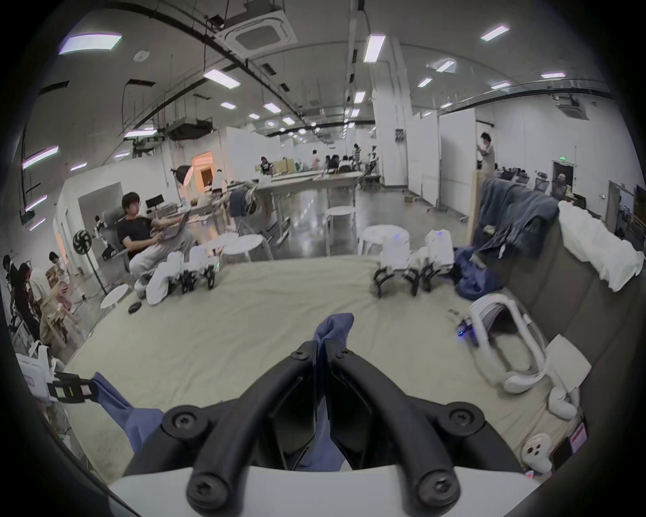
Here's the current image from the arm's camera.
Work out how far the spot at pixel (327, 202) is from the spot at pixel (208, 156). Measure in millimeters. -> 5070 mm or so.
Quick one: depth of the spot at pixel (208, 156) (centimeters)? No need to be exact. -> Estimated at 555 cm.
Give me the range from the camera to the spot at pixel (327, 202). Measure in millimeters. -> 4463 mm from the camera.
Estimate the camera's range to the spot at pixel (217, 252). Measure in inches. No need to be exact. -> The depth is 54 in.
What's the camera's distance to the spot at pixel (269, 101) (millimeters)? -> The spot at pixel (269, 101) sits about 5330 mm away.
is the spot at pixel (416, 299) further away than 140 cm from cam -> No
